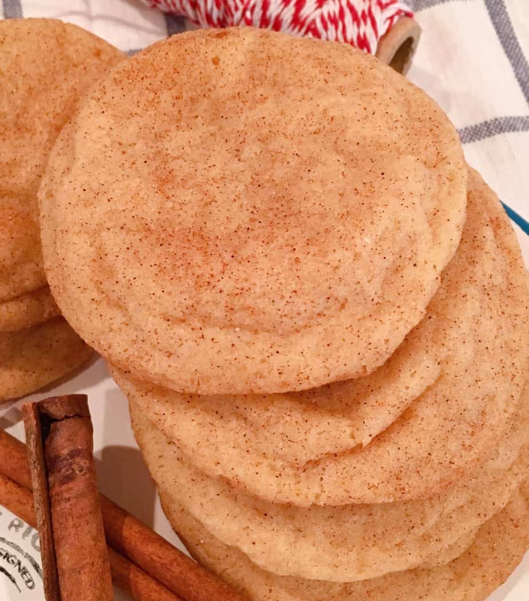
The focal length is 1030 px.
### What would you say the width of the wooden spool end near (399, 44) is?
15 millimetres

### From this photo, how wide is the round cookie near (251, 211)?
84 millimetres

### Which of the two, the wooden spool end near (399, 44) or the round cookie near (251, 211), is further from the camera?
the wooden spool end

